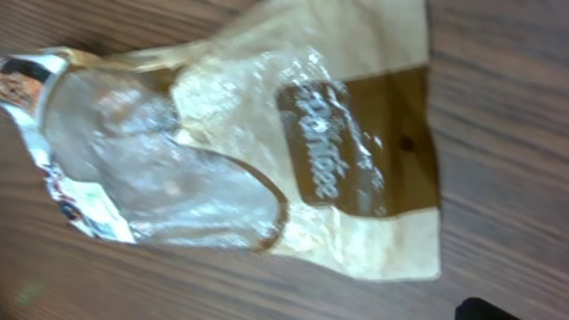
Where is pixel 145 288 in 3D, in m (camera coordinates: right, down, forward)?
(-0.101, 0.093, 0.322)

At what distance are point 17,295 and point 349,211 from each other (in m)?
0.333

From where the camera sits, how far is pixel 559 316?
0.229m

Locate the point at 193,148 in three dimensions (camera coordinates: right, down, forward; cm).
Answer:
(-4.3, -0.6, 20.9)

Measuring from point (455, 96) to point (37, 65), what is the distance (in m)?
0.202

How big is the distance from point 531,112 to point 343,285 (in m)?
0.131

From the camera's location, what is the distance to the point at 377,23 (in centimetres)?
18.5

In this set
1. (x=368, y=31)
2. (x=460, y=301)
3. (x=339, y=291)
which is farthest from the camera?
(x=339, y=291)

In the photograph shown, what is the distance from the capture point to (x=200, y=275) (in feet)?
0.978

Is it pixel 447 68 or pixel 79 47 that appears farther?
pixel 79 47

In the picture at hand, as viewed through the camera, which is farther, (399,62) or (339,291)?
(339,291)

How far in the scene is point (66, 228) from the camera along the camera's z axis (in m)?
0.324

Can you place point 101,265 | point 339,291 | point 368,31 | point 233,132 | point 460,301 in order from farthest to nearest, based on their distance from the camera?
point 101,265, point 339,291, point 460,301, point 233,132, point 368,31

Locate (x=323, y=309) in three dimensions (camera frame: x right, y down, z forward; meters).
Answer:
(0.023, 0.089, 0.275)

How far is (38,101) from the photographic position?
0.230 meters

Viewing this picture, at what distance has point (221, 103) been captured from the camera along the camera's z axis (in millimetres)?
198

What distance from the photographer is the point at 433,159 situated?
0.215m

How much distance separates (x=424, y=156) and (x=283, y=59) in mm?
77

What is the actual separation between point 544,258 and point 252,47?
16.2cm

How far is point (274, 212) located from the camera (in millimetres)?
234

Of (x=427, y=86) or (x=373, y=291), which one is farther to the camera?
(x=373, y=291)

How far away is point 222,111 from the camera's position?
0.200 metres

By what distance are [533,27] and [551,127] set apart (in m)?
0.041
